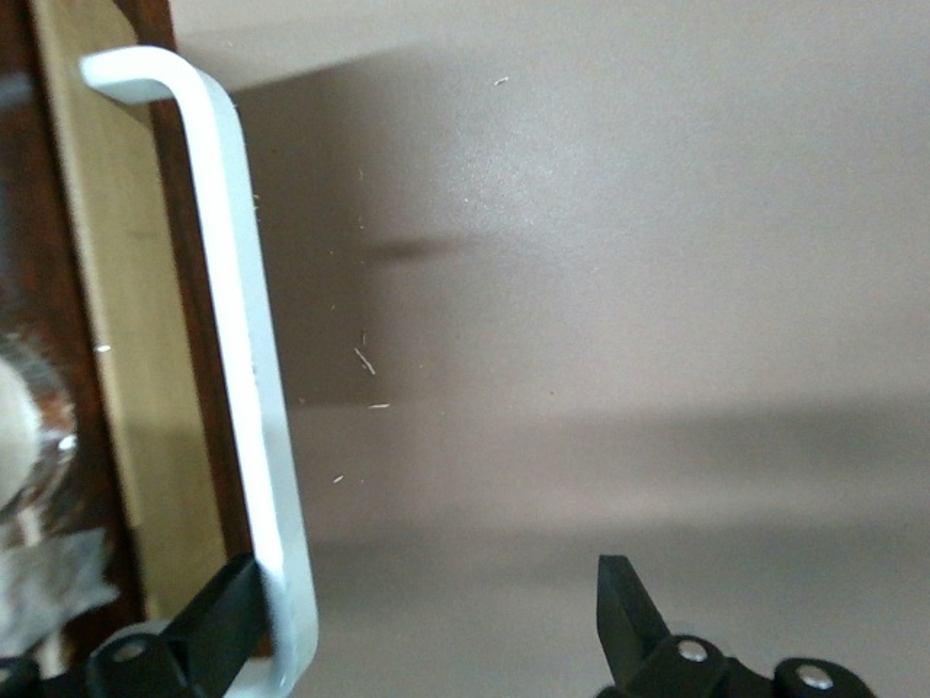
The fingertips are 11.8 centimeters off the table.
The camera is 26.6 centimeters above the table.
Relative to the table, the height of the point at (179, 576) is 14.3 centimeters.
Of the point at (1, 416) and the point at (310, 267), the point at (1, 416) is higher.
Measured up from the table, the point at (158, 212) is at 12.6 centimeters.
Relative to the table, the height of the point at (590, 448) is 0.0 centimeters.
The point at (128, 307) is 14.2 centimeters above the table.
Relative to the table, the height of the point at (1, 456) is 17.2 centimeters.
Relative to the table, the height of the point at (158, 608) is 15.2 centimeters.
